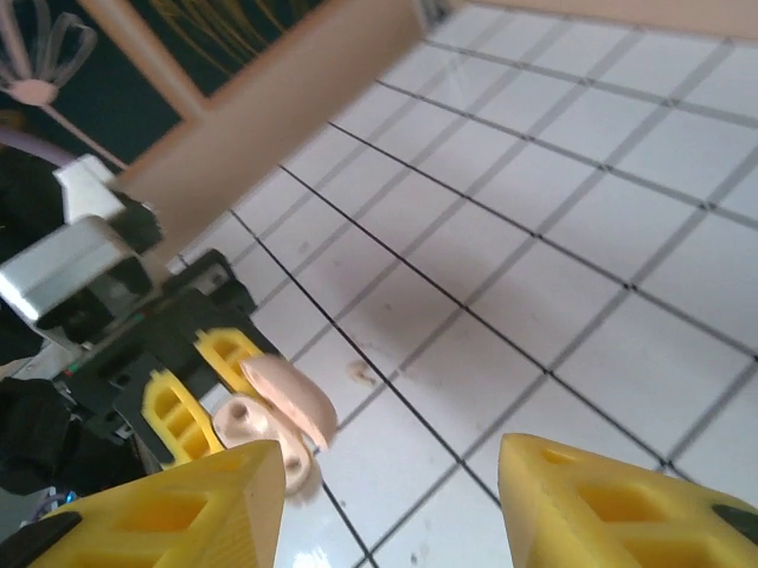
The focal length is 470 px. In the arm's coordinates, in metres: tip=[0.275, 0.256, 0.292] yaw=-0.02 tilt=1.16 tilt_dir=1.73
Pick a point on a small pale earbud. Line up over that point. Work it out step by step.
Small pale earbud: at (359, 368)
Where the gripper would land: below the image
Offset right in the image ≈ -0.139 m
Offset up in the image ≈ 0.186 m
Image right, in the arm's axes = (cos(yaw), sin(yaw)) = (cos(-0.02), sin(-0.02)) = (1.000, -0.020)
Image up, in the arm's axes = (-sin(yaw), cos(yaw)) = (0.020, 1.000)
Move = offset right · image right + offset up · image up = -0.139 · (1.000, -0.020) + 0.186 · (0.020, 1.000) = (-0.135, 0.189) m
Goal = tip + move = (0.275, 0.256) + (-0.135, 0.189) = (0.140, 0.445) m
Length of the move = √((-0.135)² + 0.189²) = 0.232 m
Lined up already (within 0.02 m)? 0.232 ≥ 0.02, so no
